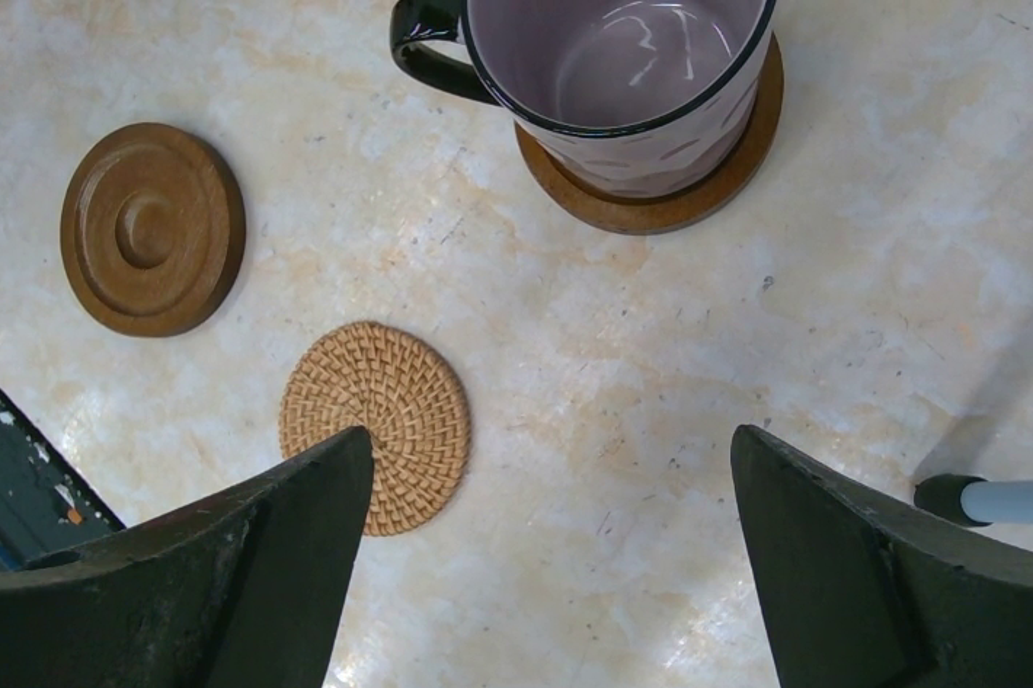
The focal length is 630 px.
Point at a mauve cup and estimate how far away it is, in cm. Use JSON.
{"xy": [620, 76], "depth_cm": 25.6}
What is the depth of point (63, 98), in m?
0.344
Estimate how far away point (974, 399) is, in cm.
23.5
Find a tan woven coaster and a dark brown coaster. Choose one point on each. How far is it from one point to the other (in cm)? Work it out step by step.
Tan woven coaster: pixel (373, 378), depth ≈ 29.2 cm
Dark brown coaster: pixel (153, 217), depth ≈ 32.2 cm
Offset in the image plane ≈ 14.8 cm
Depth offset = 32.2 - 29.2 = 3.0 cm
Straight-line distance = √(offset in the image plane² + depth offset²) = √(14.8² + 3.0²) = 15.1 cm
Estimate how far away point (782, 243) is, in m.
0.252
